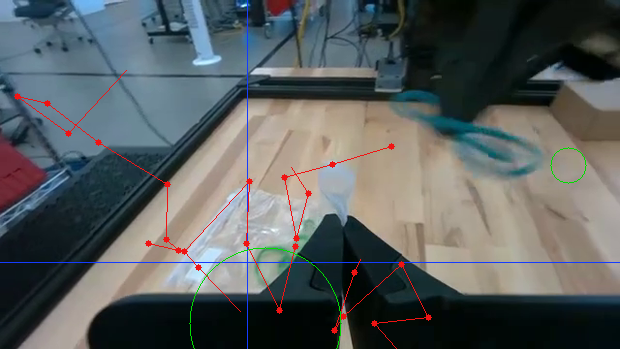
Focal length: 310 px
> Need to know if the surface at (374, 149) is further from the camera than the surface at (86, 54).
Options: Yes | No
No
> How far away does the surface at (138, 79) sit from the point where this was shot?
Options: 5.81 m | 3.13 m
3.13 m
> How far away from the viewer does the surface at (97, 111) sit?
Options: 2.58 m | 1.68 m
2.58 m
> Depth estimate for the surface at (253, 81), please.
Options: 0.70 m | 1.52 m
0.70 m
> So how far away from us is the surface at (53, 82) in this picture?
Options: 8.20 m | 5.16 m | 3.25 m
3.25 m
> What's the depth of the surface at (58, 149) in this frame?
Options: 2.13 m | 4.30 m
2.13 m
